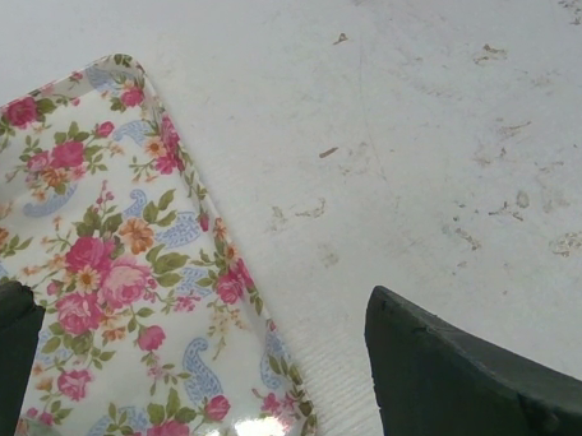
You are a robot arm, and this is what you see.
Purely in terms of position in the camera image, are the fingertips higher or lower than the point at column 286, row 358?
The fingertips are higher in the camera image.
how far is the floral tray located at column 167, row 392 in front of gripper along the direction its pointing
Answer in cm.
Roughly 4.0 centimetres.
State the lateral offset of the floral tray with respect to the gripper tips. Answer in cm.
Roughly 2.1 centimetres to the left.
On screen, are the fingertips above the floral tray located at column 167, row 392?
Yes.
